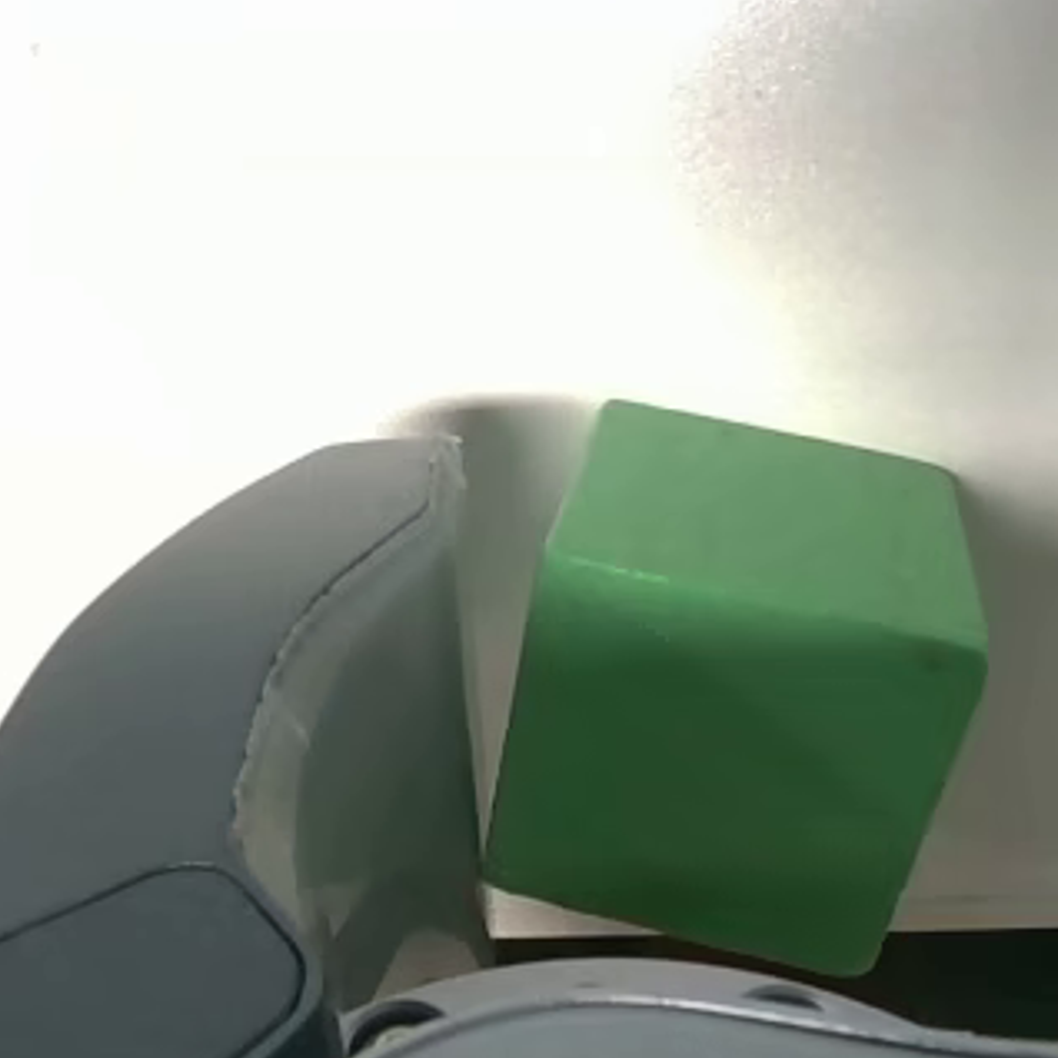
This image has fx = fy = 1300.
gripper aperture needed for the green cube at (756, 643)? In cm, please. around 3.9 centimeters
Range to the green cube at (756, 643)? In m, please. around 0.112 meters
